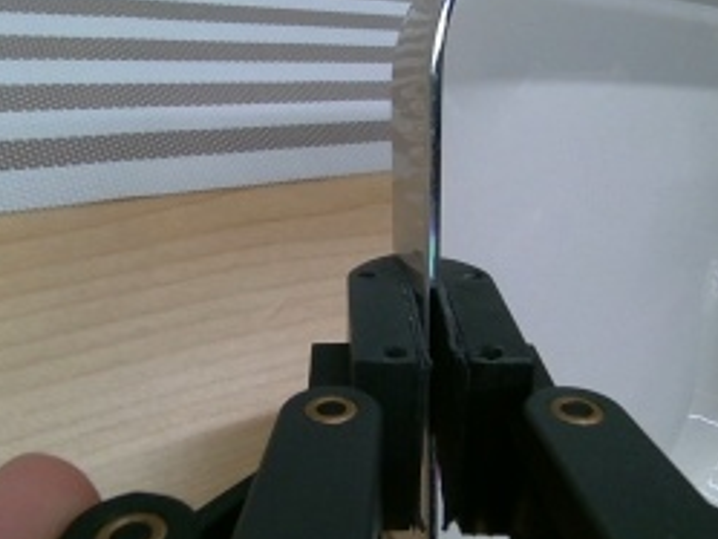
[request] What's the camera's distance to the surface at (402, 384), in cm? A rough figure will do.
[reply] 8 cm
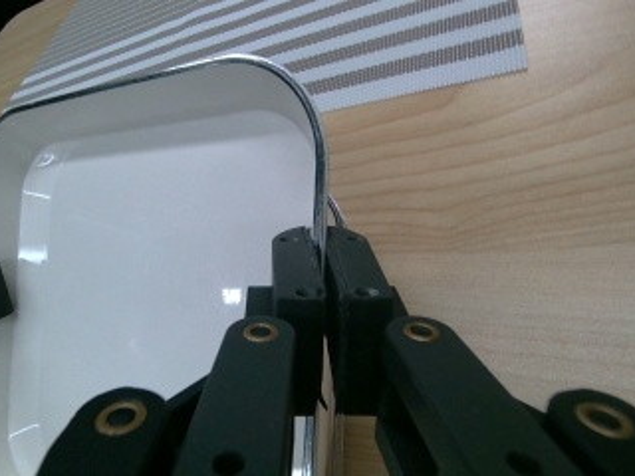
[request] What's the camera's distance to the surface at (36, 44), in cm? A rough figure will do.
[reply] 47 cm
